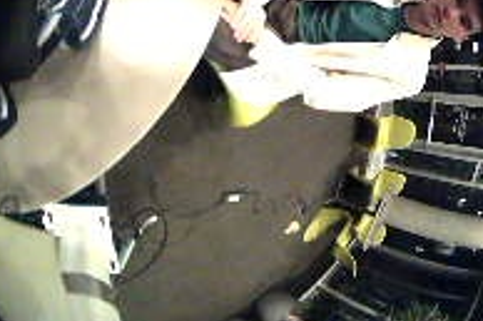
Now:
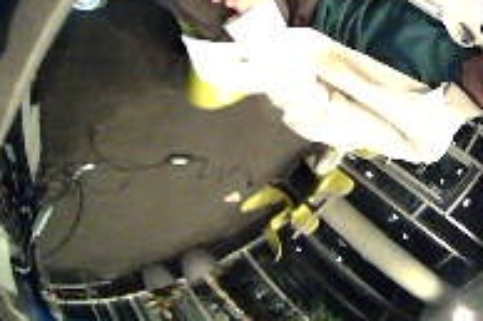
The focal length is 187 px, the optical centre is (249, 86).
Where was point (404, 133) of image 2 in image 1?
[387, 77]
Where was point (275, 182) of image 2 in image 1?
[328, 203]
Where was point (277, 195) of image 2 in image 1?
[335, 214]
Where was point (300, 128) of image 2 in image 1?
[317, 103]
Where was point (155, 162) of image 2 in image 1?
[213, 204]
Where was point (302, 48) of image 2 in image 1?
[297, 54]
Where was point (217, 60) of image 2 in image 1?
[249, 82]
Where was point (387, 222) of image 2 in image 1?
[451, 201]
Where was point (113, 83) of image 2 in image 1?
[164, 137]
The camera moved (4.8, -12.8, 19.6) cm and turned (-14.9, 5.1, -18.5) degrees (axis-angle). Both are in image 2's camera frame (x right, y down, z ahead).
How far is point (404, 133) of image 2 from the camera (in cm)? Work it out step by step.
Match in image 1: (387, 77)
Lens distortion: too large to triangulate
Depth ≈ 30.2 cm
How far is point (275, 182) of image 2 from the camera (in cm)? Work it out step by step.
Match in image 1: (328, 203)
Lens distortion: too large to triangulate
Depth ≈ 240.8 cm
